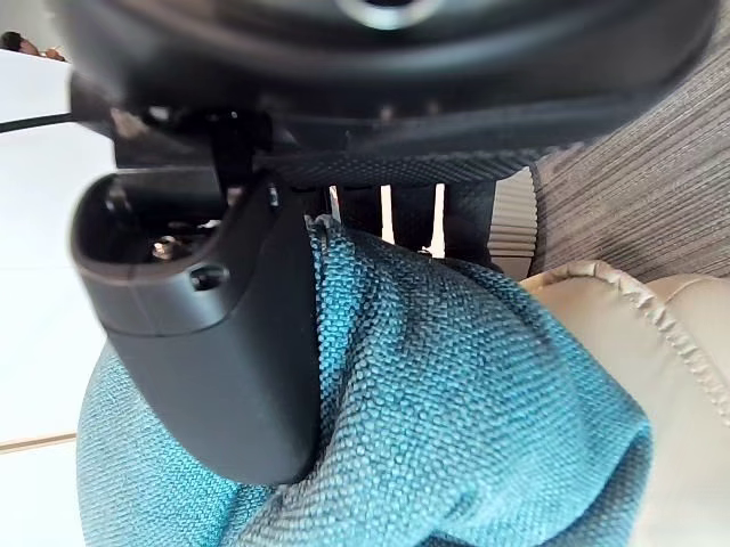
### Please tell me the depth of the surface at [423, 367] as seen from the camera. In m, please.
It's roughly 0.065 m from the lens.

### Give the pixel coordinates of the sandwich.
There isn't a sandwich in this view.

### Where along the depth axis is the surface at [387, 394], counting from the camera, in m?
Approximately 0.061 m.

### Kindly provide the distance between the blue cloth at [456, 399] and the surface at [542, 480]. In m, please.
Approximately 0.030 m.

